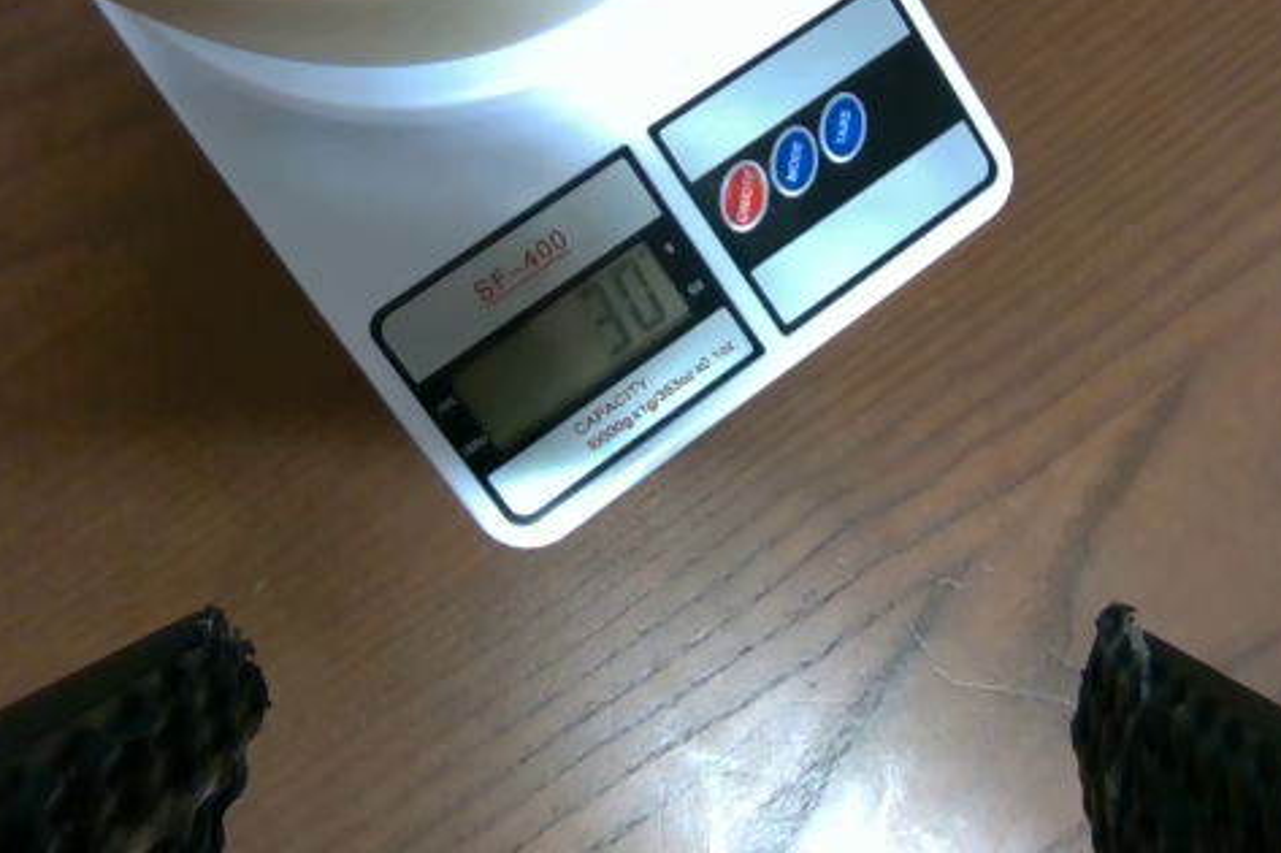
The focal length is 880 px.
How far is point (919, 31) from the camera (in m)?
0.20
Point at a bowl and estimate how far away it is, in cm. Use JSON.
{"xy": [442, 14], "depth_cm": 11.8}
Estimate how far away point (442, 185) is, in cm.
18.4
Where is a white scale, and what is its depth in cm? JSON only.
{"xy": [589, 217], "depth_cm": 19.0}
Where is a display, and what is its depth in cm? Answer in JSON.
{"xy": [594, 334], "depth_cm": 19.1}
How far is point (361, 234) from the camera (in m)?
0.18
